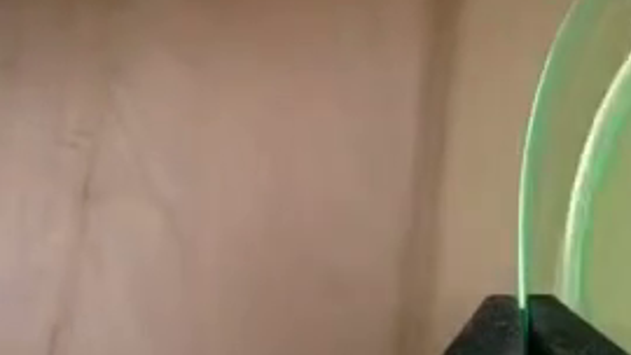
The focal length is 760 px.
estimated depth of the surface at x=304, y=64 - 11.9 centimetres
the surface at x=22, y=258 z-depth - 11.2 centimetres
the surface at x=447, y=269 depth value - 11.5 centimetres
the surface at x=454, y=54 distance from lens - 12.1 centimetres
the surface at x=157, y=195 depth from viewpoint - 11.5 centimetres
the surface at x=22, y=258 → the surface at x=237, y=127 length - 3.4 centimetres
